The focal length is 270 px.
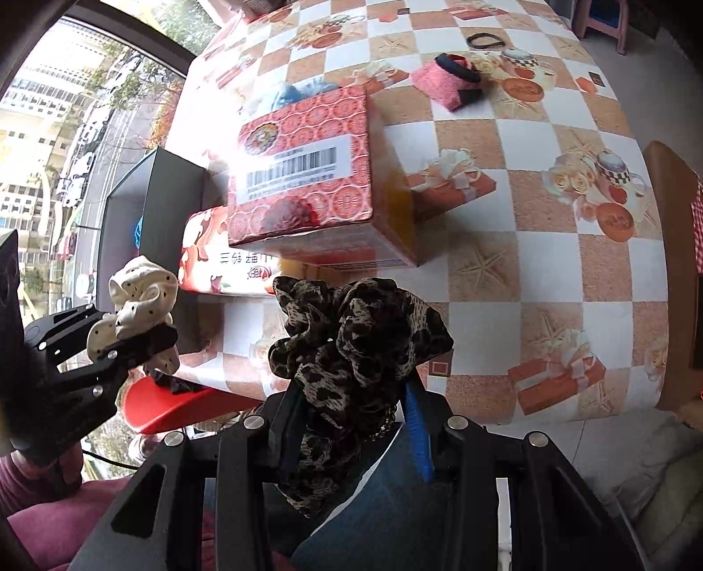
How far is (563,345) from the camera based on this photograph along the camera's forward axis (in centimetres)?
18.5

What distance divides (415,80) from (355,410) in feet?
1.047

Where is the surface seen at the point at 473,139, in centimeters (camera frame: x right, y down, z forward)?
(12.1, -14.9, 22.8)

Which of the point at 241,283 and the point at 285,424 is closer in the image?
the point at 285,424

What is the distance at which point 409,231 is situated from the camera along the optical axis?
0.663 ft

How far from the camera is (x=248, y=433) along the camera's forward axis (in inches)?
2.70

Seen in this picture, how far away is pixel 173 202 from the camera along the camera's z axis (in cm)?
30.7

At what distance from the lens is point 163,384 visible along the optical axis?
638 mm

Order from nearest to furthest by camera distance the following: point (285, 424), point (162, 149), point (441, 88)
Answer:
point (285, 424) < point (441, 88) < point (162, 149)

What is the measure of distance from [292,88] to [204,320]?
0.993 feet

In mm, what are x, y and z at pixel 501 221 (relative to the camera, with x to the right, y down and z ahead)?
(135, -60, 218)

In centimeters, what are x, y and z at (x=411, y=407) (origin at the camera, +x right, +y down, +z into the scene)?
(2.1, 4.3, 8.9)

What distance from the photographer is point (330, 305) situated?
0.110m

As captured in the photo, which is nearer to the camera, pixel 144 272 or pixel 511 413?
pixel 144 272

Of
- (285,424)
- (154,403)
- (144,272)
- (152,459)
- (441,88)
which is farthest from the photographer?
(154,403)

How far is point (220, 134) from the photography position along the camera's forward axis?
0.360 meters

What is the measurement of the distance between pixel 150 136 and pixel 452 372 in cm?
474.6

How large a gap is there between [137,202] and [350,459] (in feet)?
1.874

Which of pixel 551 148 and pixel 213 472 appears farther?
pixel 551 148

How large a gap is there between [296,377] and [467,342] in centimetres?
17.4

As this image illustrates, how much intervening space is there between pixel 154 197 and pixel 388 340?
348mm

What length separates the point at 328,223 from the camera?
0.359 ft

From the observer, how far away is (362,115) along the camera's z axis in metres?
0.106
